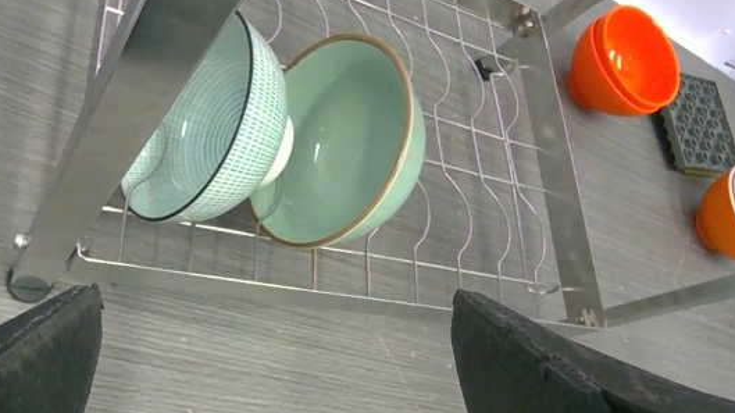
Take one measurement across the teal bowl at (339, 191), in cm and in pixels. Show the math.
Physical size ≈ 11.1 cm
Edge pixels: (318, 244), (376, 40)
Apparent size = √((376 - 318)² + (244 - 40)²) = 212 px
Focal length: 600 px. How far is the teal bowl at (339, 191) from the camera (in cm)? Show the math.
Distance from the camera = focal length · physical size / apparent size = 600 · 11.1 / 212 = 31.4 cm
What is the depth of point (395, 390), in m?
0.412
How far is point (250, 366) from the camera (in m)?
0.366
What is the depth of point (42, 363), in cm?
11.1
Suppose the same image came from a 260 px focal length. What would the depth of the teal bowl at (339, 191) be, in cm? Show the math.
Distance from the camera = focal length · physical size / apparent size = 260 · 11.1 / 212 = 13.6 cm
